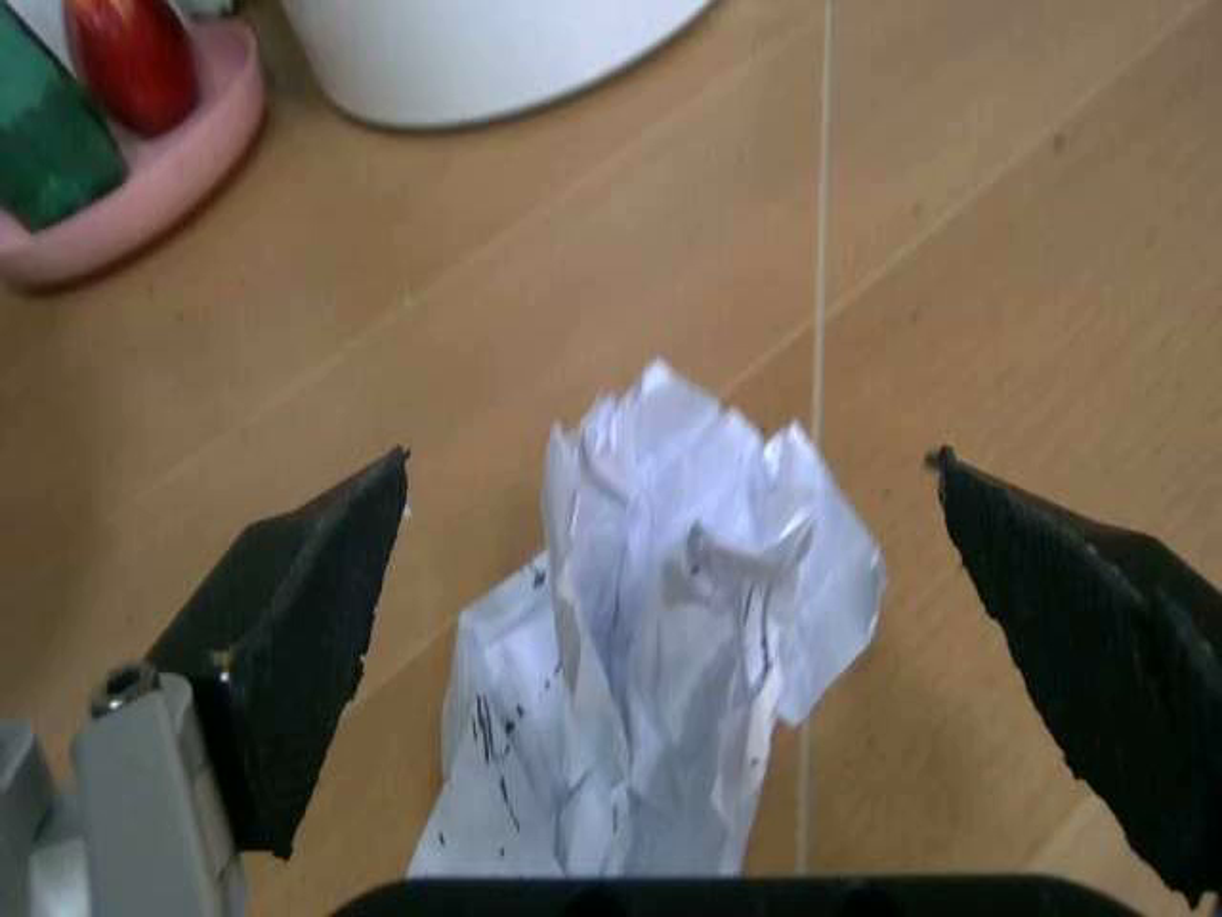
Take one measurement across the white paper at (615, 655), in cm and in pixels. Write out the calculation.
Actual span: about 8.2 cm
Edge pixels: (491, 594), (770, 732)
Span in the image = sqrt((770 - 491)^2 + (732 - 594)^2) = 311 px
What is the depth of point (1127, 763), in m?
0.078
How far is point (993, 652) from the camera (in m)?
0.176
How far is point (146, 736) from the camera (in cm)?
6.1
